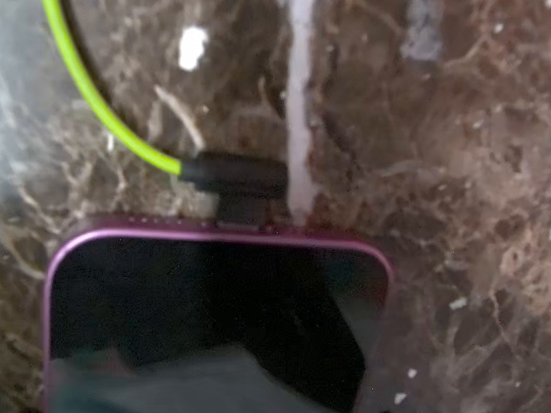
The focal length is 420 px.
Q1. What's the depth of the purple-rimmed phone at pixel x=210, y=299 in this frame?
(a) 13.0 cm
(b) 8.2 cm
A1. (b) 8.2 cm

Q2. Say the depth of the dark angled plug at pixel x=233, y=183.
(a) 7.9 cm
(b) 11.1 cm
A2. (a) 7.9 cm

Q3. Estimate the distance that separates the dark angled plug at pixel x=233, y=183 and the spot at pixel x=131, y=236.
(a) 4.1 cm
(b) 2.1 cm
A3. (b) 2.1 cm

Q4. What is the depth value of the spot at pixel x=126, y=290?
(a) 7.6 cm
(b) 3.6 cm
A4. (a) 7.6 cm

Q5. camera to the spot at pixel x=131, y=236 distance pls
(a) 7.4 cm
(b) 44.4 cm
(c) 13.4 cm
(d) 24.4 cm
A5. (a) 7.4 cm

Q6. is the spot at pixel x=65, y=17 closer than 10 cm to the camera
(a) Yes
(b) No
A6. (a) Yes

